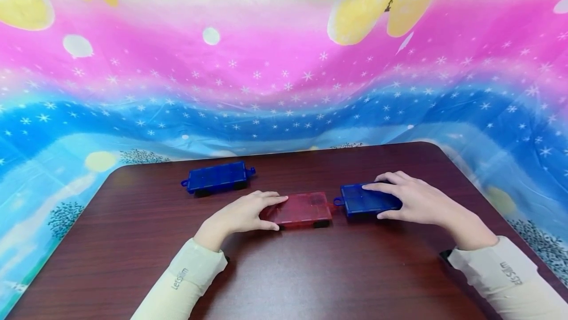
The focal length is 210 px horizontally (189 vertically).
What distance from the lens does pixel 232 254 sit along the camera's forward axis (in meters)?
0.441

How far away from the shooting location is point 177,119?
0.524 metres

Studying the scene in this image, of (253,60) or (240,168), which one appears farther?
(240,168)

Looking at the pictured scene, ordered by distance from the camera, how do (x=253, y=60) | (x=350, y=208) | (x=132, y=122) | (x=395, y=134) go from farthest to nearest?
(x=395, y=134)
(x=132, y=122)
(x=350, y=208)
(x=253, y=60)

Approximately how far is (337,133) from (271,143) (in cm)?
19.1

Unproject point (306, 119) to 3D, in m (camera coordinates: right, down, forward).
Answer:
(0.062, -0.106, 0.492)

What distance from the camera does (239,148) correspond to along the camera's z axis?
0.589 m

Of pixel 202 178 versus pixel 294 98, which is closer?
pixel 294 98

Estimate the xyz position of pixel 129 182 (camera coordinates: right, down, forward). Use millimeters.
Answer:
(-436, 72, 600)

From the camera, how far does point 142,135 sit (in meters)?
0.527

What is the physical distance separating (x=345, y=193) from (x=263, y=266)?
0.781ft

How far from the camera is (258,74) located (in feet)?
1.268

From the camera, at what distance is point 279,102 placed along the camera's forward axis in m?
0.435

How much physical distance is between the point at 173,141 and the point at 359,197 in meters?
0.489

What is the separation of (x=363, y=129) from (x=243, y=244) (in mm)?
459

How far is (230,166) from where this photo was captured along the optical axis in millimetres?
564

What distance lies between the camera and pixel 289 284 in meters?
0.391

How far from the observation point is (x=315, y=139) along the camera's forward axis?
0.593m

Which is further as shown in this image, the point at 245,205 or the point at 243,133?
the point at 243,133

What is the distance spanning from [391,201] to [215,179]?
0.407m

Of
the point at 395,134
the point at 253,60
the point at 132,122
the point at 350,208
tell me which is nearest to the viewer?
the point at 253,60

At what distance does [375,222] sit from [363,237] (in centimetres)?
4.9

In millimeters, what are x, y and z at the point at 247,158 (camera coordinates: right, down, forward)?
(-104, -5, 661)
